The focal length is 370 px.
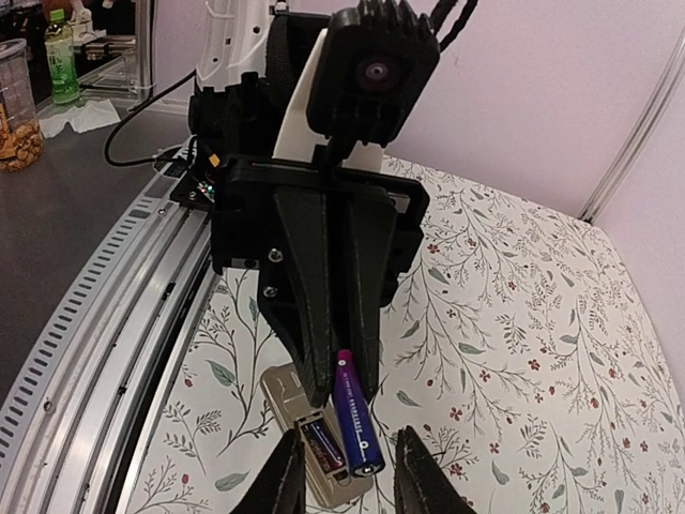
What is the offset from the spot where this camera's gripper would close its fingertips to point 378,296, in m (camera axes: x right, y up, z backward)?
(0.011, 0.038, -0.032)

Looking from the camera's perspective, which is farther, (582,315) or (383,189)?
(582,315)

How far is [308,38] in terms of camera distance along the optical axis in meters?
0.177

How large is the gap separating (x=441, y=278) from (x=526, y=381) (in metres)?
0.169

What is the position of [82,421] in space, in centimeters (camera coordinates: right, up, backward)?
(-22.6, -14.4, -23.7)

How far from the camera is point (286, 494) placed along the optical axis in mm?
64

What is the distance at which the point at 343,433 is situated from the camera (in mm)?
95

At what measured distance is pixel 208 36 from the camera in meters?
0.343

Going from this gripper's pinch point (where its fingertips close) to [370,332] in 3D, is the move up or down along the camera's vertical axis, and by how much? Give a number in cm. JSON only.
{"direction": "up", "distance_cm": 2.7}

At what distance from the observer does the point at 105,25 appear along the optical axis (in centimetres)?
91.9

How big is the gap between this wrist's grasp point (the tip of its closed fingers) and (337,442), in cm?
20.2

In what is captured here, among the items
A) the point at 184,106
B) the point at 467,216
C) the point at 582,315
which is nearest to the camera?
the point at 582,315

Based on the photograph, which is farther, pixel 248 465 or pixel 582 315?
pixel 582 315

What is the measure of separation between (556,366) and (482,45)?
1.743 feet

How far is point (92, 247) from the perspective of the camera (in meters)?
0.365

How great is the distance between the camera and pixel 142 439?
249 millimetres

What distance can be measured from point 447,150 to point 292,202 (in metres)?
0.636

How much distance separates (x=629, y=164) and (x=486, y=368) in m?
0.618

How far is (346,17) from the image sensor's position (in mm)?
91

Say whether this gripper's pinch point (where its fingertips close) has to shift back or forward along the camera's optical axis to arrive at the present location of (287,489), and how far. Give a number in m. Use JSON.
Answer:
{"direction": "back", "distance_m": 0.028}

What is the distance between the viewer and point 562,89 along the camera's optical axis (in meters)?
0.568

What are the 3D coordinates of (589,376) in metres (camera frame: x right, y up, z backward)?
(0.323, -0.160, -0.388)

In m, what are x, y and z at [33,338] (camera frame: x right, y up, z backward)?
(-0.312, -0.085, -0.268)

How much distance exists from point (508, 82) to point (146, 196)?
640 mm

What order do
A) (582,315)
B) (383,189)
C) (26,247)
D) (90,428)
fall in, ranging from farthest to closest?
(582,315), (26,247), (90,428), (383,189)

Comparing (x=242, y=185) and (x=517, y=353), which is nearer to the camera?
(x=242, y=185)

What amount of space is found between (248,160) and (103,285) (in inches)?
11.68
